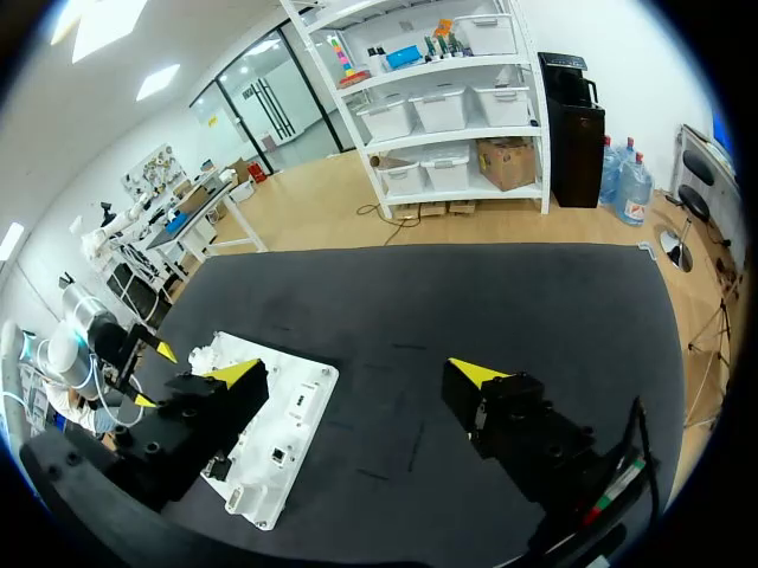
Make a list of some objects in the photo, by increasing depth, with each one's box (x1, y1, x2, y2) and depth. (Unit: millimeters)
white plastic panel: [191, 333, 339, 530]; 241 mm
white storage bin: [474, 86, 529, 127]; 852 mm
white storage bin: [409, 84, 465, 133]; 1019 mm
white metal shelf: [365, 115, 541, 153]; 1028 mm
cardboard box: [477, 137, 535, 192]; 1108 mm
white storage bin: [356, 95, 413, 142]; 1186 mm
white storage bin: [420, 144, 470, 192]; 1310 mm
white metal shelf: [385, 170, 542, 206]; 1325 mm
cardboard box: [449, 200, 476, 214]; 1432 mm
white storage bin: [377, 161, 426, 195]; 1491 mm
cardboard box: [176, 186, 208, 215]; 1522 mm
cardboard box: [229, 159, 250, 185]; 3222 mm

